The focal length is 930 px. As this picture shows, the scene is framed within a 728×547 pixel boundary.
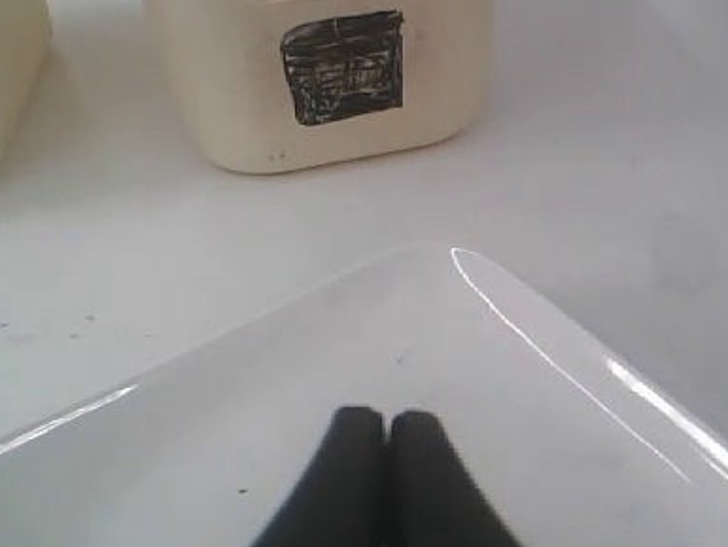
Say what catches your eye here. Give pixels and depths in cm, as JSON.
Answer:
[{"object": "plate", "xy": [577, 453], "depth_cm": 32.0}]

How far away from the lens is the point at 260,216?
17.84 inches

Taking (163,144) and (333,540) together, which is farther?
(163,144)

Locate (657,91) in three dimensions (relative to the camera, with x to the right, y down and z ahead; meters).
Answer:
(0.159, -0.098, 0.499)

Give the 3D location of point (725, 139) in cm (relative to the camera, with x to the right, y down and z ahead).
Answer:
(17.9, -6.7, 45.7)

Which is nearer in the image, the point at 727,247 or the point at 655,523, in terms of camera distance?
the point at 655,523

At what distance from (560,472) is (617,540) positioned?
0.098 ft

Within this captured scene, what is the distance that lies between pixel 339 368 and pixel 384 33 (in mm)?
158

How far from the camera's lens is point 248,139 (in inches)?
17.94

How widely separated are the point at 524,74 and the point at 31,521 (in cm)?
35.2

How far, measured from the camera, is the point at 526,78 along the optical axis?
1.728 feet

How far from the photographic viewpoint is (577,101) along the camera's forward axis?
19.77 inches

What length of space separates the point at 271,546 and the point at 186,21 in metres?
0.359

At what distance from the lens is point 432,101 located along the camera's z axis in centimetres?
45.8

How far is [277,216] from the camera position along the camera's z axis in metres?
0.451

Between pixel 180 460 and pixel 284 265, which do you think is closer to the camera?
pixel 180 460

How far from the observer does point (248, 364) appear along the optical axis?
363 mm

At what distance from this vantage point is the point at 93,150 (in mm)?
522
